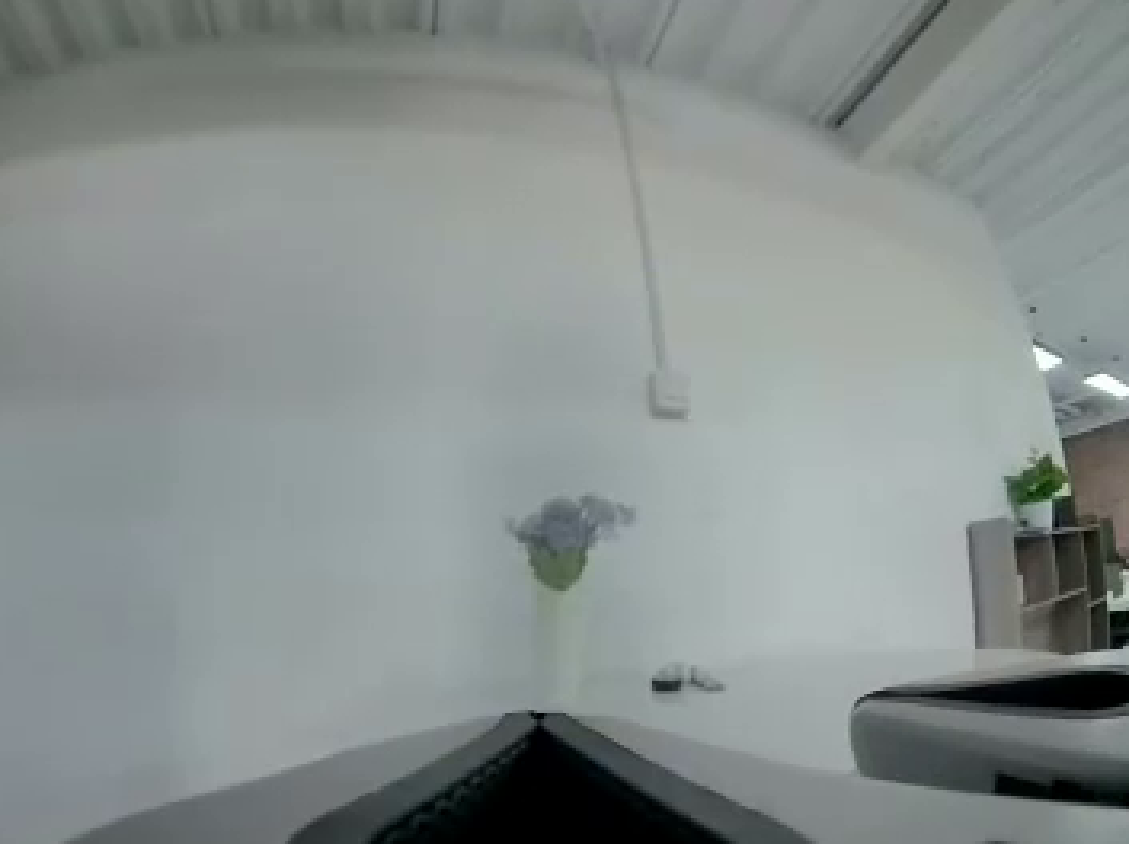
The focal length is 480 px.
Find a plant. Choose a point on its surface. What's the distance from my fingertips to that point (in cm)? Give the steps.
Where the fingertips would meet: at (567, 693), depth ≈ 11.0 cm
Plant: at (561, 529), depth ≈ 68.4 cm
Ahead = object depth - fingertip depth = 68.4 - 11.0 = 57.4 cm
Right of the fingertips ≈ 3.1 cm
Down from the fingertips ≈ 2.9 cm
Distance = √(ahead² + right² + down²) = √(57.4² + 3.1² + 2.9²) = 57.6 cm
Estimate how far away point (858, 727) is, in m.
0.115
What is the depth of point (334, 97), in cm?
109.2
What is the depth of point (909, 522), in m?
1.129
